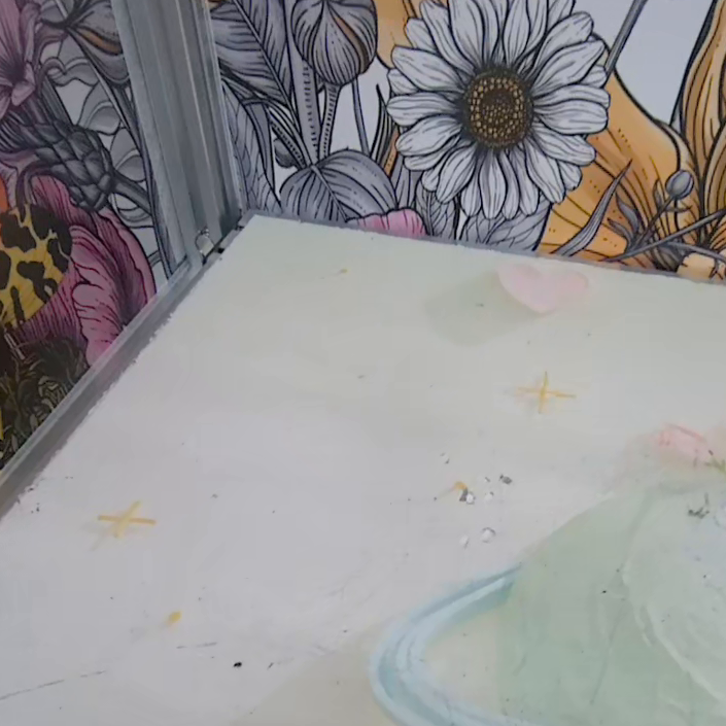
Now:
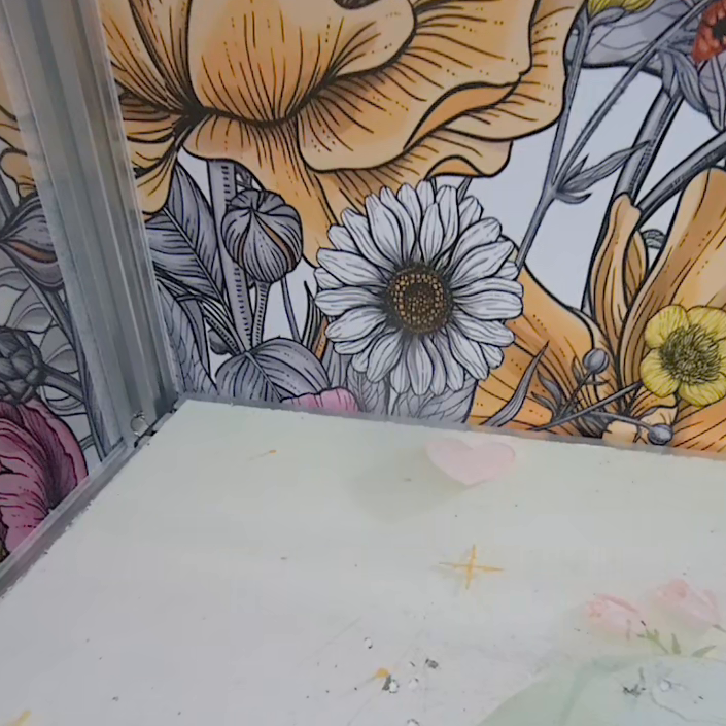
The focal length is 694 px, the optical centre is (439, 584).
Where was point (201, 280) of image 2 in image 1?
[268, 81]
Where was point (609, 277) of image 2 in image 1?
[704, 86]
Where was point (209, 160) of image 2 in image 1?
out of view
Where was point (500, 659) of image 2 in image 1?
[571, 479]
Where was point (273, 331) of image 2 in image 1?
[341, 141]
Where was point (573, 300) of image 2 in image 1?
[662, 112]
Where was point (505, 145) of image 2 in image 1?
out of view
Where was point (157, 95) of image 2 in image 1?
out of view
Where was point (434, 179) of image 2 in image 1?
out of view
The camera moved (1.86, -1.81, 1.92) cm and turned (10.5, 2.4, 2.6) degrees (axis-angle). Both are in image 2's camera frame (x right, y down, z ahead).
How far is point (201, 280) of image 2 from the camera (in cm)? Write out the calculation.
In image 1: (268, 81)
Lens distortion: small, but non-square pixels can throw off triangulation
Estimated depth ≈ 44.8 cm
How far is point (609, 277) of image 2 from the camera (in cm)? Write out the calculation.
In image 1: (704, 86)
Lens distortion: small, but non-square pixels can throw off triangulation
Estimated depth ≈ 40.2 cm
